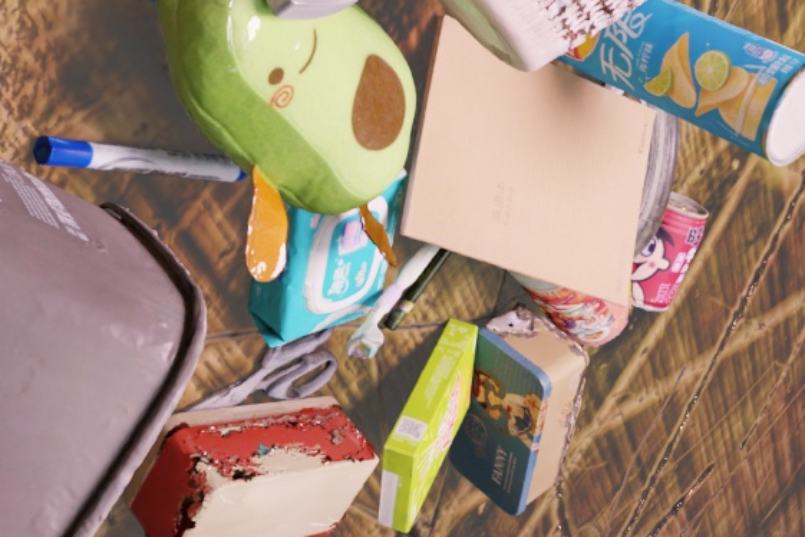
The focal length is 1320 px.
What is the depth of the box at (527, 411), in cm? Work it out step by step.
Opposite edges: (543, 318), (498, 505)
Real size across the line of sight ≈ 16.0 cm
Size in the image = √((543 − 498)² + (505 − 318)²) = 192 px
Depth = focal length × real size ÷ size in the image = 1320 × 16.0 ÷ 192 = 110.0 cm
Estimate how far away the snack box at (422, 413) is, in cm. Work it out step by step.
Opposite edges: (474, 325), (380, 524)
Real size across the line of sight ≈ 16.9 cm
Size in the image = √((474 − 380)² + (524 − 325)²) = 220 px
Depth = focal length × real size ÷ size in the image = 1320 × 16.9 ÷ 220 = 101.4 cm
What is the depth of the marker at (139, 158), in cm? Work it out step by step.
Opposite edges: (32, 150), (241, 169)
Real size across the line of sight ≈ 11.9 cm
Size in the image = √((241 − 32)² + (169 − 150)²) = 210 px
Depth = focal length × real size ÷ size in the image = 1320 × 11.9 ÷ 210 = 74.8 cm
